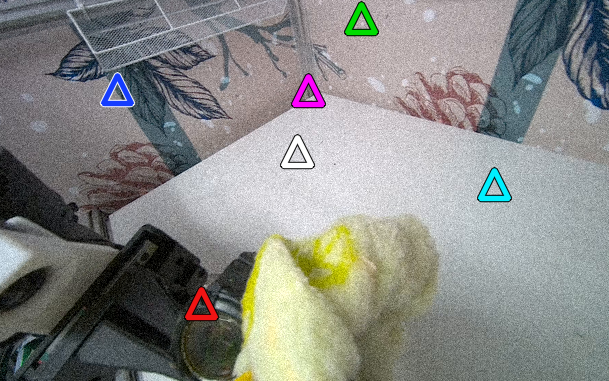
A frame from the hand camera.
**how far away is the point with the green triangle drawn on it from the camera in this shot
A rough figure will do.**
0.61 meters.

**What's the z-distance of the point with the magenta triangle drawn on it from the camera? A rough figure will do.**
0.87 meters.

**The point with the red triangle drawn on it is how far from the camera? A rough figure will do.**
0.13 meters.

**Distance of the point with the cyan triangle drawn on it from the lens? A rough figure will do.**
0.40 meters.

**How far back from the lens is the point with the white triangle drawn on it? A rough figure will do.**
0.60 meters.

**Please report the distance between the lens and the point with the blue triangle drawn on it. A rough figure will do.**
0.54 meters.

